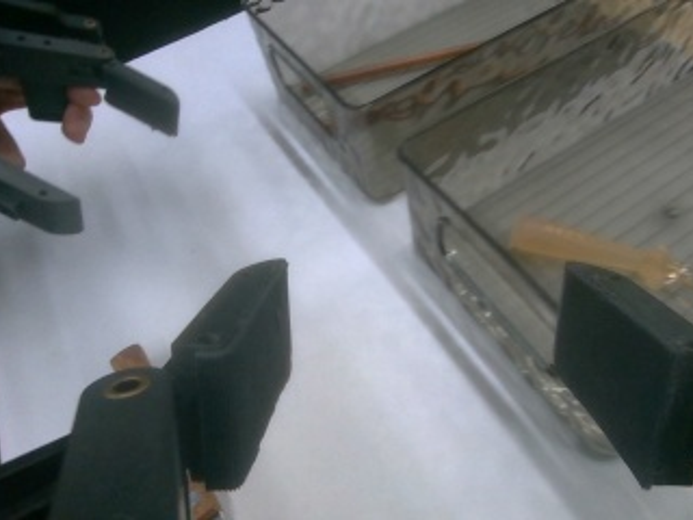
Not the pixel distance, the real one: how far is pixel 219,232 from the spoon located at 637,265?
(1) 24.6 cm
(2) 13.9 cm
1
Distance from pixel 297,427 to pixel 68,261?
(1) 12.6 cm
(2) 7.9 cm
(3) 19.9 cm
3
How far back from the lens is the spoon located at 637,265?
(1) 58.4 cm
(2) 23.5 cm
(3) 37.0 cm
2
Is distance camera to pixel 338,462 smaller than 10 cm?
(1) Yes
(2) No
2
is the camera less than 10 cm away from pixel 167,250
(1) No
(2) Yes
1
